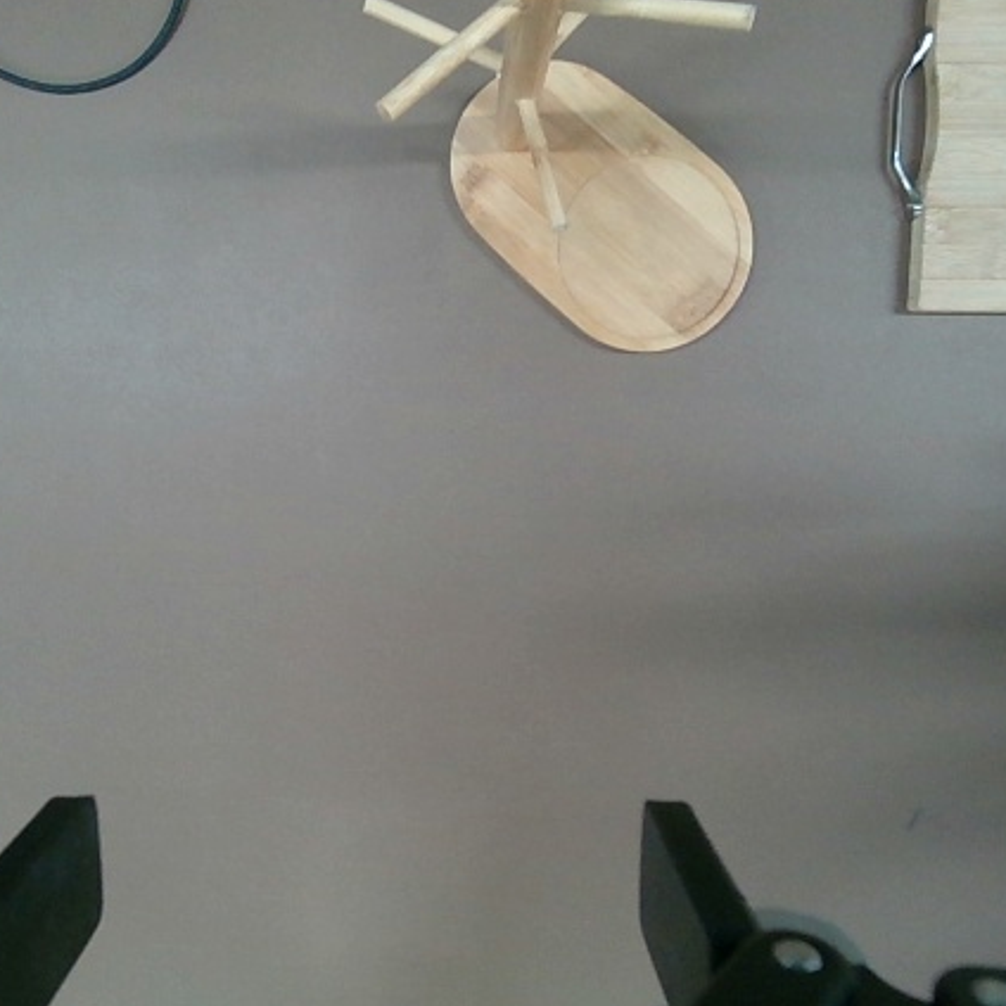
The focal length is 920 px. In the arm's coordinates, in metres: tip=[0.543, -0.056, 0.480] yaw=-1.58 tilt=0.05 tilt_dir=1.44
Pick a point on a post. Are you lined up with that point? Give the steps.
Post: at (527, 34)
Where the gripper would land: (446, 537)
Gap right in the picture ≈ 0.047 m
Gap up in the picture ≈ 0.249 m
Picture right, in the arm's axes = (cos(yaw), sin(yaw)) = (cos(-1.58), sin(-1.58)) = (-0.009, -1.000)
Picture up, in the arm's axes = (-sin(yaw), cos(yaw)) = (1.000, -0.009)
Move = gap right × picture right + gap up × picture up = 0.047 × (-0.009, -1.000) + 0.249 × (1.000, -0.009) = (0.249, -0.049) m
Goal = tip + move = (0.543, -0.056) + (0.249, -0.049) = (0.792, -0.105) m
Distance to move = √(0.249² + (-0.049)²) = 0.254 m
Lined up (within 0.02 m)? 0.254 ≥ 0.02, so no
